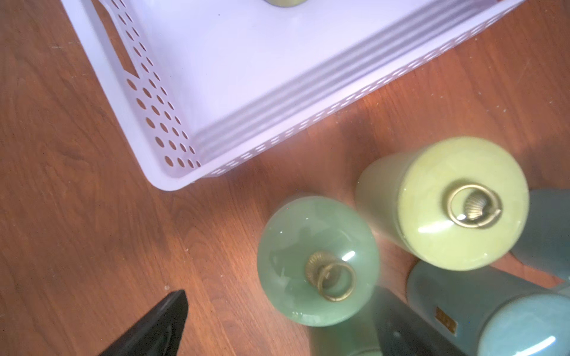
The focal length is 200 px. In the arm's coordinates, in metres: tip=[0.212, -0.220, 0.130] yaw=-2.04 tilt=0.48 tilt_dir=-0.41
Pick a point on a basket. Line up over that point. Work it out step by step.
Basket: at (246, 68)
Going straight down, the gripper lands at: (282, 271)
Offset right in the picture: about -0.040 m
Offset up in the picture: about 0.166 m
Picture right, in the arm's axes = (cos(yaw), sin(yaw)) = (cos(-2.04), sin(-2.04)) = (-0.452, -0.892)
Picture up, in the arm's axes = (-sin(yaw), cos(yaw)) = (0.892, -0.452)
Move = offset right * picture right + offset up * picture up = -0.040 * (-0.452, -0.892) + 0.166 * (0.892, -0.452) = (0.166, -0.039) m
Target = tip + move = (0.212, -0.220) + (0.166, -0.039) = (0.378, -0.259) m
Length of the move = sqrt(0.166^2 + (-0.039)^2) = 0.171 m
Lined up already (within 0.02 m)? 0.171 >= 0.02, so no
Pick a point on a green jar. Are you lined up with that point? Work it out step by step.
Green jar: at (317, 251)
Going straight down, the gripper lands at: (282, 271)
Offset right in the picture: about 0.021 m
Offset up in the picture: about 0.013 m
Picture right, in the arm's axes = (cos(yaw), sin(yaw)) = (cos(-2.04), sin(-2.04)) = (-0.452, -0.892)
Picture up, in the arm's axes = (-sin(yaw), cos(yaw)) = (0.892, -0.452)
Move = offset right * picture right + offset up * picture up = 0.021 * (-0.452, -0.892) + 0.013 * (0.892, -0.452) = (0.002, -0.025) m
Target = tip + move = (0.212, -0.220) + (0.002, -0.025) = (0.214, -0.245) m
Length of the move = sqrt(0.002^2 + (-0.025)^2) = 0.025 m
Lined up (within 0.02 m)? 0.025 >= 0.02, so no
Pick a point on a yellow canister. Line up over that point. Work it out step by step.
Yellow canister: at (442, 198)
Going straight down, the gripper lands at: (282, 271)
Offset right in the picture: about 0.094 m
Offset up in the picture: about 0.043 m
Picture right, in the arm's axes = (cos(yaw), sin(yaw)) = (cos(-2.04), sin(-2.04)) = (-0.452, -0.892)
Picture up, in the arm's axes = (-sin(yaw), cos(yaw)) = (0.892, -0.452)
Move = offset right * picture right + offset up * picture up = 0.094 * (-0.452, -0.892) + 0.043 * (0.892, -0.452) = (-0.004, -0.103) m
Target = tip + move = (0.212, -0.220) + (-0.004, -0.103) = (0.208, -0.323) m
Length of the move = sqrt((-0.004)^2 + (-0.103)^2) = 0.103 m
Lined up already (within 0.02 m)? 0.103 >= 0.02, so no
